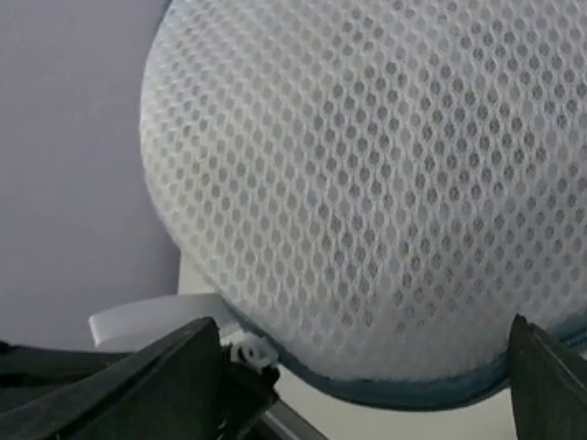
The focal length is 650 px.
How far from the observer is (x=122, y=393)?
4.07 inches

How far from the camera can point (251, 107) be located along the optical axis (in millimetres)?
147

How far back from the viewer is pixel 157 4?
76.2 cm

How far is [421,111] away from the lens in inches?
5.31

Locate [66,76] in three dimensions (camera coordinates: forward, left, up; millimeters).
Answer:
(732, 237, 151)

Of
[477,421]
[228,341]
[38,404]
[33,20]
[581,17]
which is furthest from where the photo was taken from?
[33,20]

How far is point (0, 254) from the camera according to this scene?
72.4cm

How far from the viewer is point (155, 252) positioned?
2.592 ft

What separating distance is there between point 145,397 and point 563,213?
0.298ft

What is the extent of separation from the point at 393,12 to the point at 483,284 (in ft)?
0.206

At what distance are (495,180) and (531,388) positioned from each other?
43 millimetres

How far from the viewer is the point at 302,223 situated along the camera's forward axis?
14.3 cm

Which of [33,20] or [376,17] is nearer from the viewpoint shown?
[376,17]

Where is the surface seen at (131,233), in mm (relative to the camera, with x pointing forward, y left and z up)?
(776, 183, -16)

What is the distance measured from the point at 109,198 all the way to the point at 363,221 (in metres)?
0.661

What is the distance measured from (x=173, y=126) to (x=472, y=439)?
0.230 meters

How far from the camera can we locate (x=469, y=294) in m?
0.138

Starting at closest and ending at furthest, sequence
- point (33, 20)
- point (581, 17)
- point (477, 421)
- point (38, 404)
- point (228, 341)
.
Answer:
1. point (38, 404)
2. point (581, 17)
3. point (228, 341)
4. point (477, 421)
5. point (33, 20)

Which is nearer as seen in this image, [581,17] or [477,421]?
[581,17]

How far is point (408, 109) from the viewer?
0.136 m

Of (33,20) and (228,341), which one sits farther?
(33,20)

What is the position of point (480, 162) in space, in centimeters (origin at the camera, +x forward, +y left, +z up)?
(13.3, -3.9, 1.2)

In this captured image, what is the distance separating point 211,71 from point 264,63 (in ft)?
0.043
